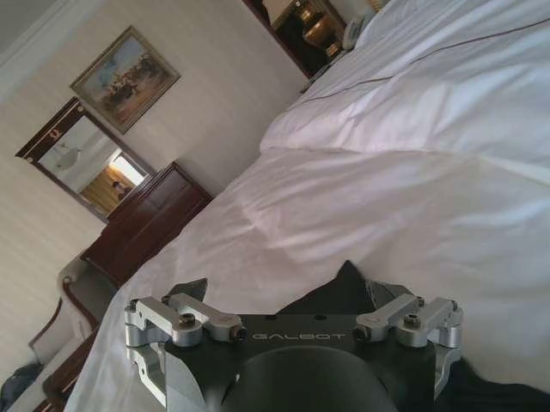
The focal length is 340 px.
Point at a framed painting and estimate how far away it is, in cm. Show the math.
Pixel: (126, 79)
Edge pixels: (96, 110), (156, 50)
Apparent span = sqrt((156 - 96)^2 + (110 - 50)^2) = 85 px
Actual span ≈ 80.2 cm
Distance from the camera = focal length * actual span / apparent span = 340 * 80.2 / 85 = 320.8 cm
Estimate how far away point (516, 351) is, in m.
0.226
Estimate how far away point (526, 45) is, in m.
0.357
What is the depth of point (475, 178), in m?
0.380
